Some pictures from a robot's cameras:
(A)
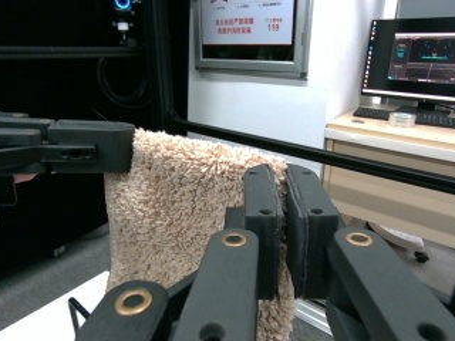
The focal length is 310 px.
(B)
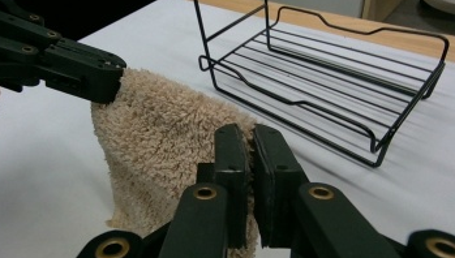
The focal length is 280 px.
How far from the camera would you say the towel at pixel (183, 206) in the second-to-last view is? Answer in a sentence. Its depth is about 16.7 centimeters.
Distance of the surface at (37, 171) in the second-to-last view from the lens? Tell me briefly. About 16.1 centimeters.
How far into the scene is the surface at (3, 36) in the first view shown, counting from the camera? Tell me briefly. 114.1 centimeters.
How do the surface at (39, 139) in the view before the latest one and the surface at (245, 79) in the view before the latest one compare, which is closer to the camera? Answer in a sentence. The surface at (39, 139) in the view before the latest one is nearer.
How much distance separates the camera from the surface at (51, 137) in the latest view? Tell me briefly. About 33.1 centimeters from the camera.
